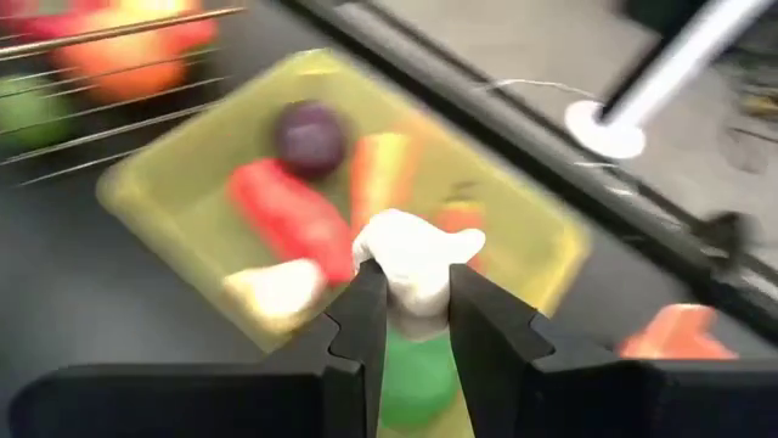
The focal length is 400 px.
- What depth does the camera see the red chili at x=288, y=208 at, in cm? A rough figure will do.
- 28 cm
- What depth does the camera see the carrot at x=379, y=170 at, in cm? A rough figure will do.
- 30 cm
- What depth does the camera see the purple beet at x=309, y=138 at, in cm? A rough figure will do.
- 29 cm
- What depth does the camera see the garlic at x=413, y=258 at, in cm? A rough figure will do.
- 10 cm
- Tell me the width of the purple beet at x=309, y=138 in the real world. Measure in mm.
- 58 mm
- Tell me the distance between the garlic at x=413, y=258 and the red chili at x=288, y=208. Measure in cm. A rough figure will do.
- 19 cm
